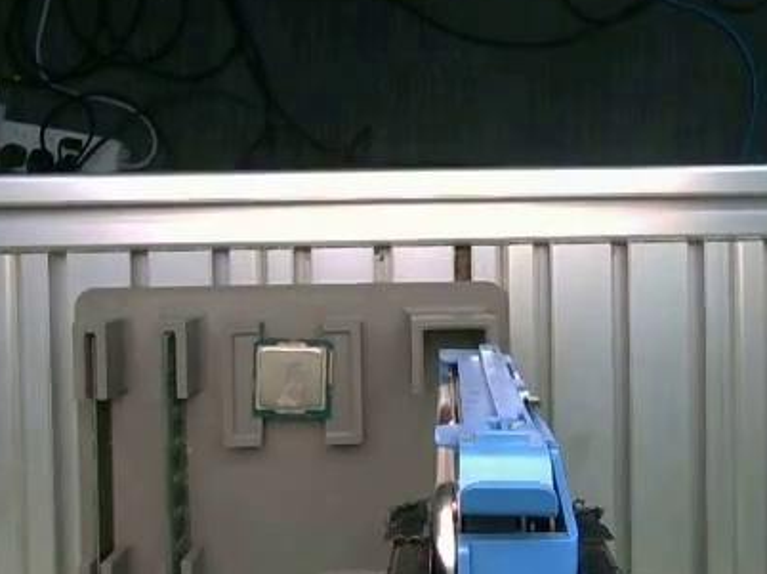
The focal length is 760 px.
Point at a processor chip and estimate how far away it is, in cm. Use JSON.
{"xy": [292, 369], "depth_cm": 35.2}
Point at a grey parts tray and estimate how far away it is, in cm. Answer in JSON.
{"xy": [260, 418], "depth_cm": 35.6}
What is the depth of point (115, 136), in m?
1.17
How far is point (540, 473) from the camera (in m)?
0.14
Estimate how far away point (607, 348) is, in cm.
38.1
